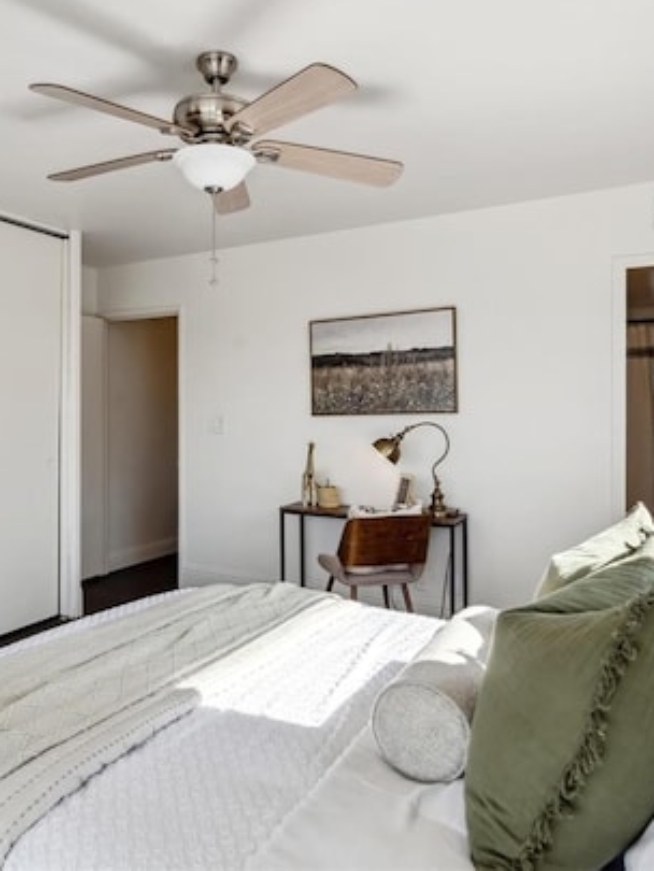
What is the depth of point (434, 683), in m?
1.188
